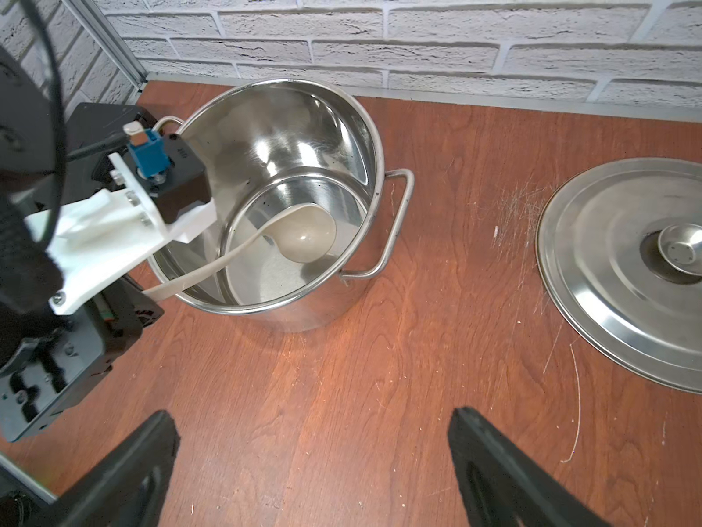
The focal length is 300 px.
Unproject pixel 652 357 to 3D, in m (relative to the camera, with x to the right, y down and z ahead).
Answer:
(0.316, 0.092, 0.359)

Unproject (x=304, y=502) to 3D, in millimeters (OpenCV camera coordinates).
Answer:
(-56, 256, 339)

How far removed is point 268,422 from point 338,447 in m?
0.091

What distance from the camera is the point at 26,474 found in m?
0.363

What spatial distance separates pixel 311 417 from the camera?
1.204 ft

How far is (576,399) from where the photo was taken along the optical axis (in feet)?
1.174

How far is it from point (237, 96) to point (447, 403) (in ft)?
1.396

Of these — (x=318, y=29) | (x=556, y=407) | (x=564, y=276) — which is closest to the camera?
(x=556, y=407)

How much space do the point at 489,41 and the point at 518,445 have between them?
1.625 feet

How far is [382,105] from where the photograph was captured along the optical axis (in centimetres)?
51.7

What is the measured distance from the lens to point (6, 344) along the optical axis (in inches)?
4.75

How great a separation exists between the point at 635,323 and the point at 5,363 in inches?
20.81

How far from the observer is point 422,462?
0.346m

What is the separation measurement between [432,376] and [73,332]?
349 mm

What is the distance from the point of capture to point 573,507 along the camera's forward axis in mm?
68

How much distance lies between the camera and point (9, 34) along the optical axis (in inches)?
17.91

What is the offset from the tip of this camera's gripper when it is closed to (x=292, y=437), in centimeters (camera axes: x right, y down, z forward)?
(-6.3, 15.1, 26.6)

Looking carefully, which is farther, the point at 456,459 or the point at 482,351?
the point at 482,351

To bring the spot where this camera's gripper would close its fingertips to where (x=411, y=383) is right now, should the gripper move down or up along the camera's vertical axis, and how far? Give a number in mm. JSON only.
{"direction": "down", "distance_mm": 86}

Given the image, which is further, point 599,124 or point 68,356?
point 599,124

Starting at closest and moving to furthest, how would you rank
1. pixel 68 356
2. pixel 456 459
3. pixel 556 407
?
pixel 456 459
pixel 68 356
pixel 556 407

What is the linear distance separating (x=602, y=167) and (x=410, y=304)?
0.304 meters

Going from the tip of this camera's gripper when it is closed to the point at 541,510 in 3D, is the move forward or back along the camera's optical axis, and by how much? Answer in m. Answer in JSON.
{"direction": "back", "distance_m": 0.024}

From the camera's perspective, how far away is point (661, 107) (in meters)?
0.472

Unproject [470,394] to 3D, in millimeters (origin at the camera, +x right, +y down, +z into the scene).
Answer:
(136, 141, 365)

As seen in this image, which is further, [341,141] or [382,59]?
[382,59]

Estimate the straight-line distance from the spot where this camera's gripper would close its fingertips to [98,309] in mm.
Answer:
128
